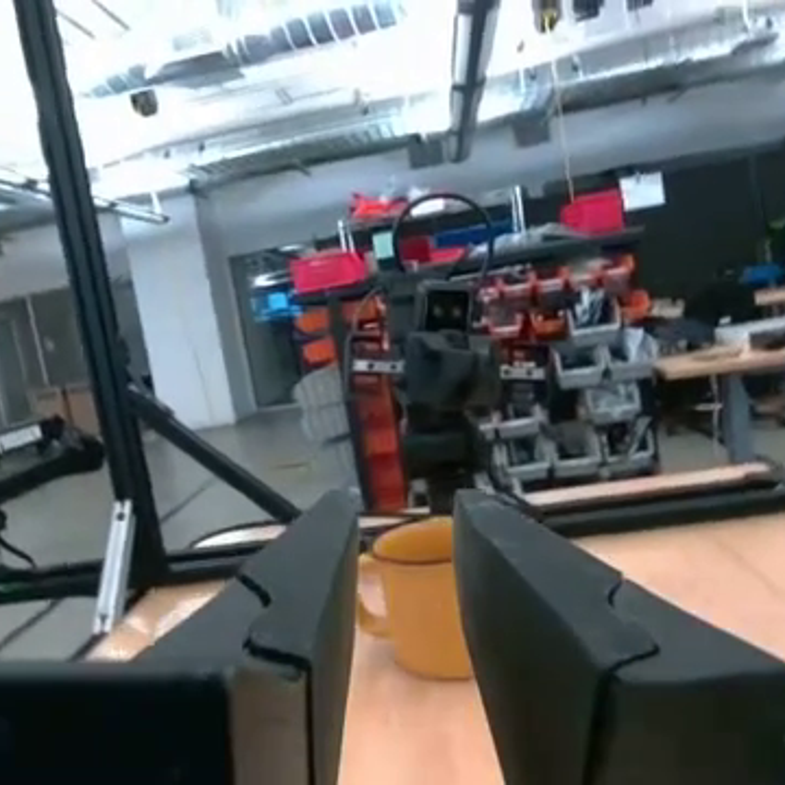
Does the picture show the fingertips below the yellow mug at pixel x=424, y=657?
No.
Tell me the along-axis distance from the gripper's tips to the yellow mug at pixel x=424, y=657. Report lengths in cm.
About 31.9 cm, forward only.
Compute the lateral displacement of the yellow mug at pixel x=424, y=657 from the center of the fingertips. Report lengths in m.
0.055 m to the right, approximately.
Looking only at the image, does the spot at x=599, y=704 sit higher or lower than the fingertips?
In the image, the spot at x=599, y=704 appears lower than the fingertips.
